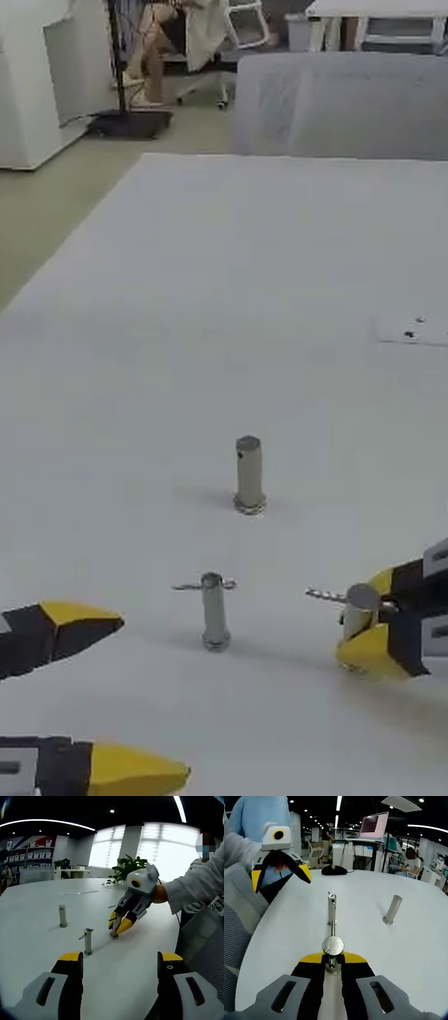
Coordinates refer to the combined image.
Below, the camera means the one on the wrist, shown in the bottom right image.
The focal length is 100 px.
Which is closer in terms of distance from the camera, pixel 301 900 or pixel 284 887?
pixel 301 900

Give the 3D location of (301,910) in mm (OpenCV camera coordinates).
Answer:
(-81, 6, 222)

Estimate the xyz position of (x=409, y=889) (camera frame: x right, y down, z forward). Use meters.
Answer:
(0.343, -0.088, 0.359)

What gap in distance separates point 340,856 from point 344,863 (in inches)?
7.01

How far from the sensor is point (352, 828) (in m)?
3.82

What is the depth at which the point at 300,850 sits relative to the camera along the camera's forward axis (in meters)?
3.96

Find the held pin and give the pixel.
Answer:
(333, 946)

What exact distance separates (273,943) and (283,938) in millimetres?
22

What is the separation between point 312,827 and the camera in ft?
12.21

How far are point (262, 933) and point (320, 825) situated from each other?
18.024 ft

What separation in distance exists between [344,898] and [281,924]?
173 mm

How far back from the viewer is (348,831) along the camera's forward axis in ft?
12.54

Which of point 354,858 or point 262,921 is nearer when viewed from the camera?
point 262,921

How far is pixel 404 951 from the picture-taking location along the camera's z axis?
14.2 cm

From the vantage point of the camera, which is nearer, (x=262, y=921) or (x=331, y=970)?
(x=331, y=970)

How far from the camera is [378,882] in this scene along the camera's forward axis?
0.37 meters

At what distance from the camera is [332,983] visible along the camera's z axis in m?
0.11

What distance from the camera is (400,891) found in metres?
0.33
